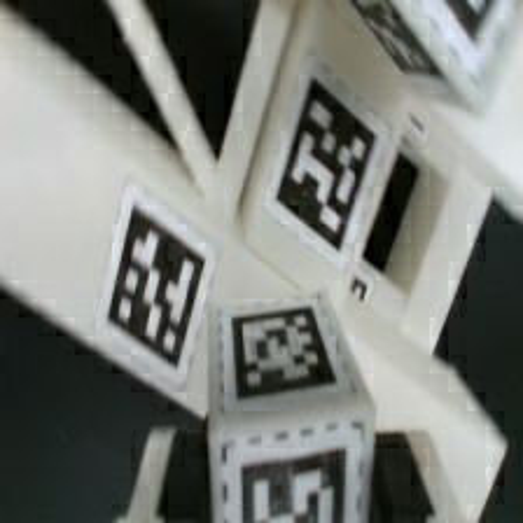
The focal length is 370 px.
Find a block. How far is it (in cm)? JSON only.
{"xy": [461, 47], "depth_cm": 6.6}
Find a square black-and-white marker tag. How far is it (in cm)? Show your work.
Pixel: (159, 269)
Opposite edges: (107, 272), (204, 297)
Size in the image = √((204 − 107)² + (297 − 272)²) = 100 px
Actual size ≈ 2.5 cm
Distance from the camera = focal length × actual size / size in the image = 370 × 2.5 / 100 = 9.2 cm
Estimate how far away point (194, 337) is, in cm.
10.2
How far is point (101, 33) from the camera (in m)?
0.179
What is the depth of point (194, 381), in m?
0.104
